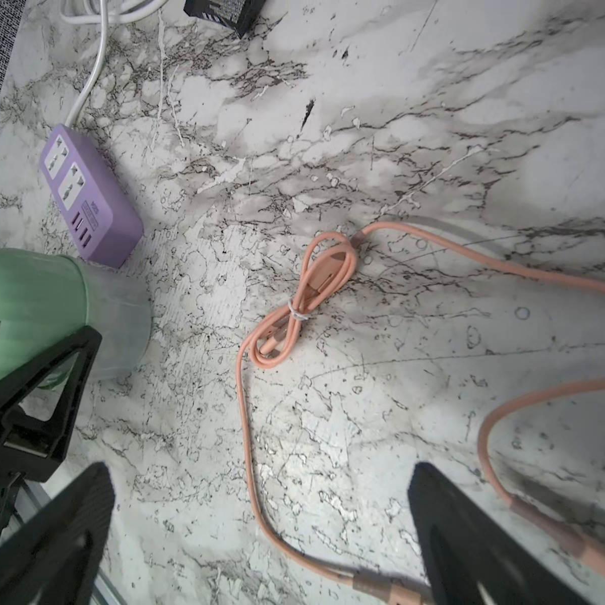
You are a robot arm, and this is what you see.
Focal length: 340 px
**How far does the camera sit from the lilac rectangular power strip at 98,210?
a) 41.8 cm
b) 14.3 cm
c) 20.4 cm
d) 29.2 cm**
d

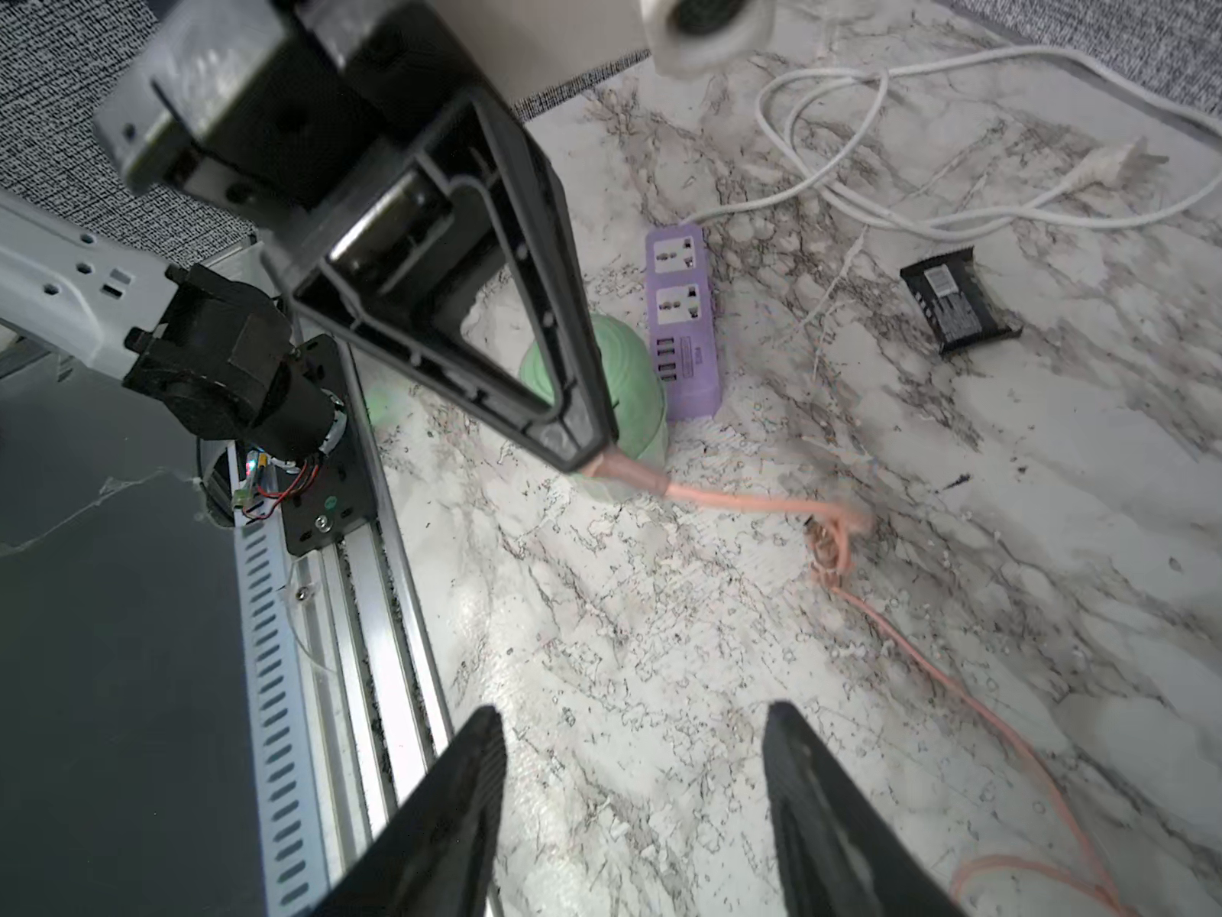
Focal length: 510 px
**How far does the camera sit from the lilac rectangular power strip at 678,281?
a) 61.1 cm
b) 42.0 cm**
b

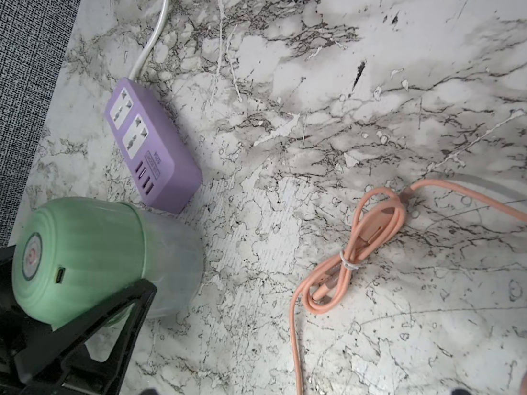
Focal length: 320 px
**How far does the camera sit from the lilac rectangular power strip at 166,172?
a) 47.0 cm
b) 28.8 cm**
b

